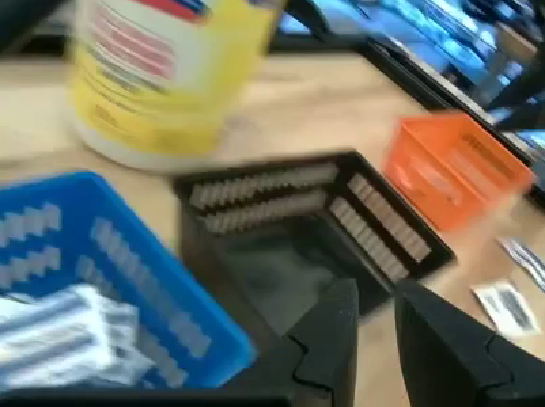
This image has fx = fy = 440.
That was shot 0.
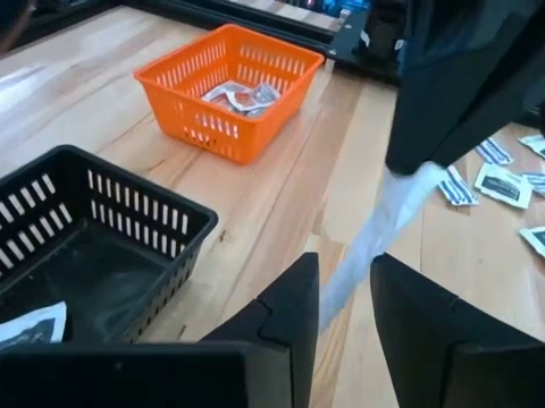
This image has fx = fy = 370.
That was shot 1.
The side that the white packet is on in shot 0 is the right.
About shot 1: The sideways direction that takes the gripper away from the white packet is left.
